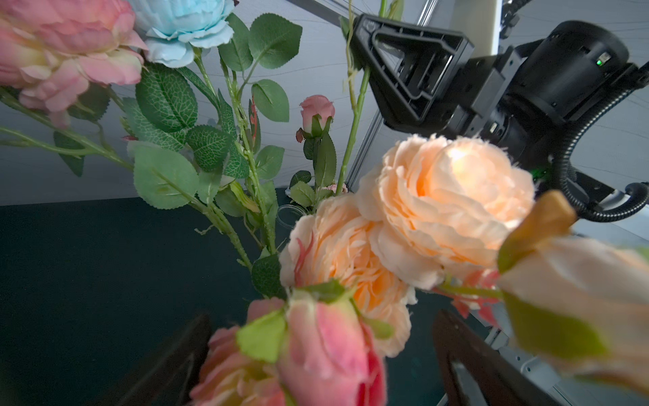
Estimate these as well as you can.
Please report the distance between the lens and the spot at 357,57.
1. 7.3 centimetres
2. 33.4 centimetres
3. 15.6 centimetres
3. 15.6 centimetres
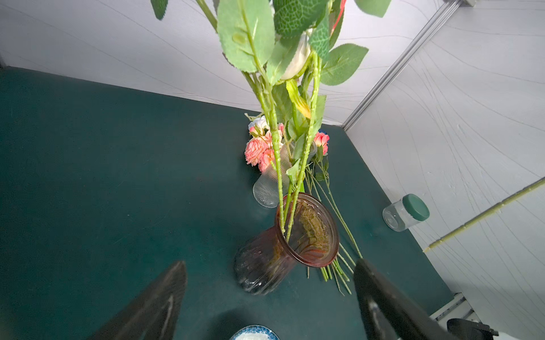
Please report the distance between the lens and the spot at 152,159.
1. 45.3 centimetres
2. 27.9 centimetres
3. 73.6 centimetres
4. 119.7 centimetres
1. 45.3 centimetres
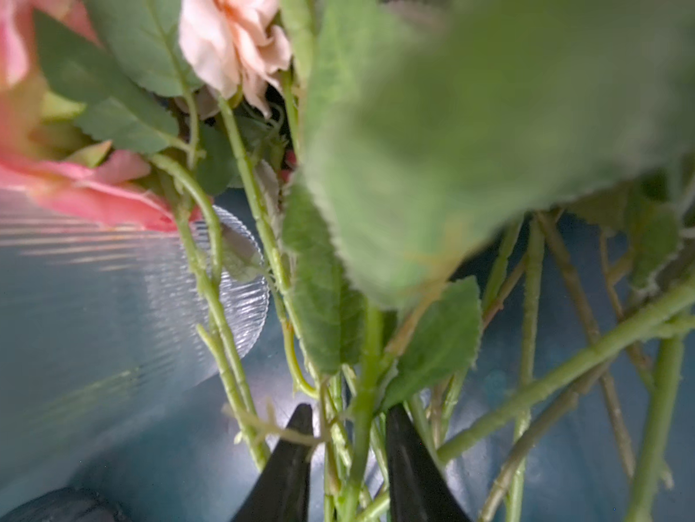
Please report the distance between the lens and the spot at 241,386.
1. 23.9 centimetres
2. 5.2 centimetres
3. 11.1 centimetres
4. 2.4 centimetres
3. 11.1 centimetres
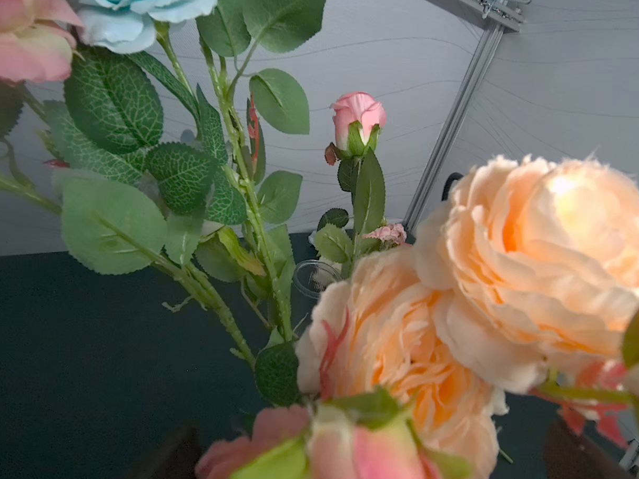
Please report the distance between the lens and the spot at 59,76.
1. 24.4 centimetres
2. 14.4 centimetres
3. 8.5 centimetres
2. 14.4 centimetres
